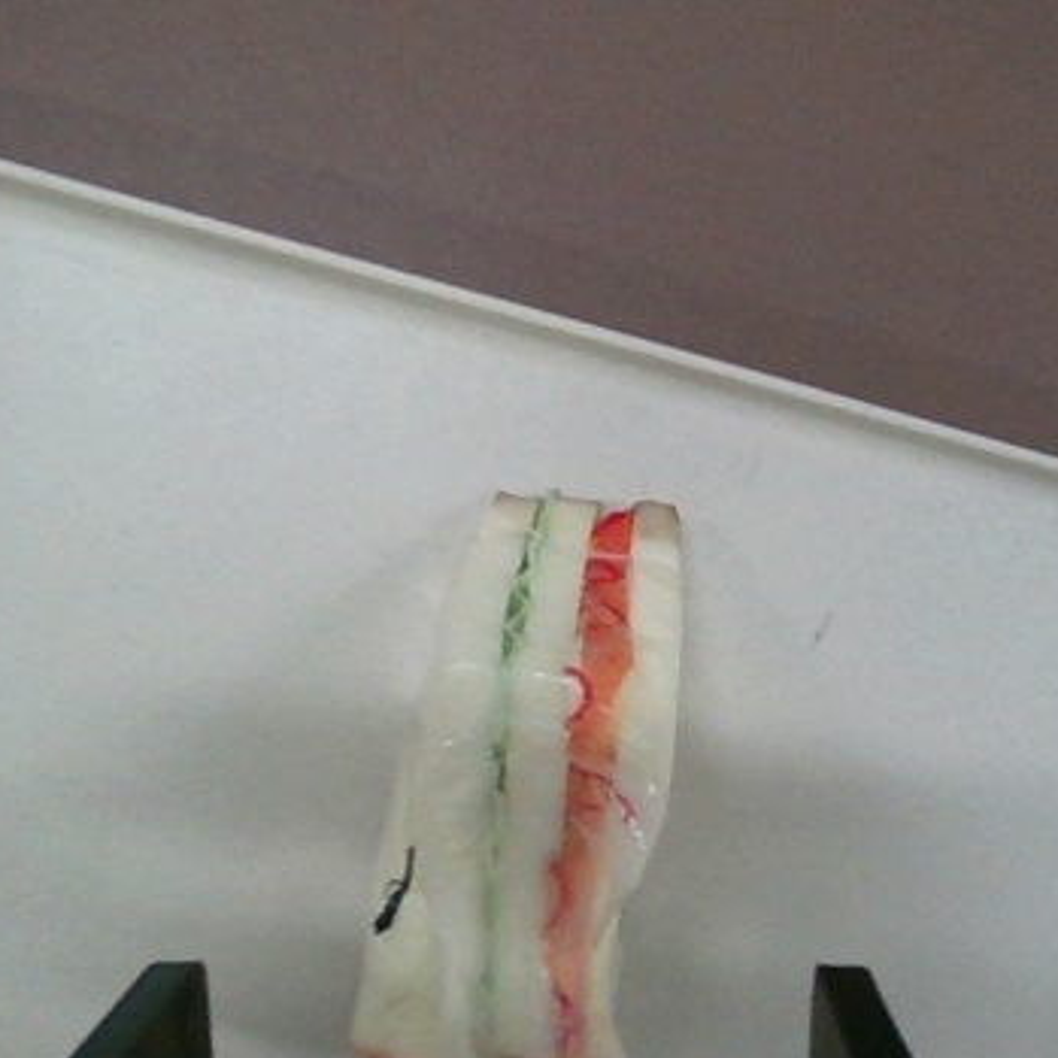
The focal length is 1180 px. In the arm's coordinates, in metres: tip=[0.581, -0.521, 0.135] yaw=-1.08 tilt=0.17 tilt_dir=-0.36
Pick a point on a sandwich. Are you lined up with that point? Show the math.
Sandwich: at (535, 816)
Going straight down, the gripper lands at: (503, 894)
Offset right in the picture ≈ 0.006 m
Offset up in the picture ≈ 0.014 m
Picture right, in the arm's axes = (cos(yaw), sin(yaw)) = (cos(-1.08), sin(-1.08)) = (0.471, -0.882)
Picture up, in the arm's axes = (-sin(yaw), cos(yaw)) = (0.882, 0.471)
Move = offset right × picture right + offset up × picture up = 0.006 × (0.471, -0.882) + 0.014 × (0.882, 0.471) = (0.015, 0.001) m
New position = tip + move = (0.581, -0.521) + (0.015, 0.001) = (0.596, -0.520) m
Length of the move = √(0.015² + 0.001²) = 0.015 m
Lined up (within 0.02 m)? 0.015 < 0.02, so yes
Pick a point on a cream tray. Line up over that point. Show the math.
Cream tray: at (22, 571)
Going straight down, the gripper lands at: (503, 894)
Offset right in the picture ≈ -0.108 m
Offset up in the picture ≈ 0.058 m
Picture right, in the arm's axes = (cos(yaw), sin(yaw)) = (cos(-1.08), sin(-1.08)) = (0.471, -0.882)
Picture up, in the arm's axes = (-sin(yaw), cos(yaw)) = (0.882, 0.471)
Move = offset right × picture right + offset up × picture up = -0.108 × (0.471, -0.882) + 0.058 × (0.882, 0.471) = (0.000, 0.123) m
New position = tip + move = (0.581, -0.521) + (0.000, 0.123) = (0.581, -0.398) m
Length of the move = √(0.000² + 0.123²) = 0.123 m
Lined up before moving (within 0.02 m)? 0.123 ≥ 0.02, so no
